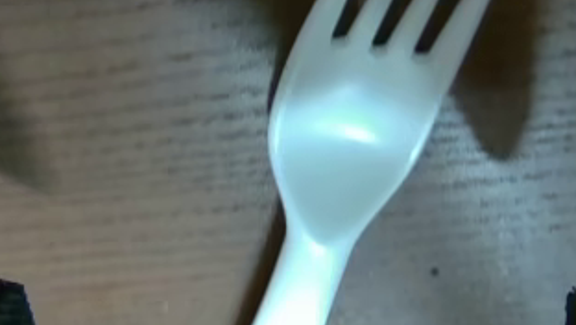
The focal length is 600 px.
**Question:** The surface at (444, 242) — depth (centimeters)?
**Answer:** 12.0 cm

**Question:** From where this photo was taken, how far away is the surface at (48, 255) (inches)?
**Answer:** 4.8 in

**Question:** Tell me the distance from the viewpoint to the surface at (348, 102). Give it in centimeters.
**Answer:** 9.4 cm

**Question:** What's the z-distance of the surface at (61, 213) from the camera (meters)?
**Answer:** 0.114 m

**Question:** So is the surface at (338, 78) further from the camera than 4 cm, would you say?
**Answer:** yes

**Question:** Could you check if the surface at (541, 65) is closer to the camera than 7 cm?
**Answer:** no

